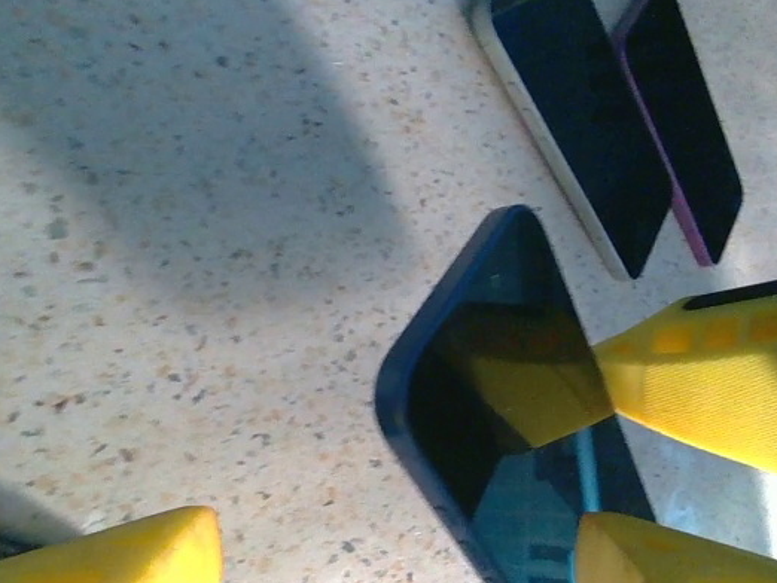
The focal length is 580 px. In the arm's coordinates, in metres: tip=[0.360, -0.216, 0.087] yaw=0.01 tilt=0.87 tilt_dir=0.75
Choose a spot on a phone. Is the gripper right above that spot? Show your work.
Phone: at (535, 21)
Going straight down, the gripper lands at: (208, 475)
Offset right in the image ≈ 0.120 m
Offset up in the image ≈ 0.163 m
Image right, in the arm's axes = (cos(yaw), sin(yaw)) = (cos(0.01), sin(0.01)) = (1.000, 0.010)
Image up, in the arm's axes = (-sin(yaw), cos(yaw)) = (-0.010, 1.000)
Move = offset right × image right + offset up × image up = 0.120 × (1.000, 0.010) + 0.163 × (-0.010, 1.000) = (0.118, 0.164) m
New position = tip + move = (0.360, -0.216) + (0.118, 0.164) = (0.478, -0.052) m
Distance to move = √(0.118² + 0.164²) = 0.202 m
Lined up (within 0.02 m)? 0.202 ≥ 0.02, so no
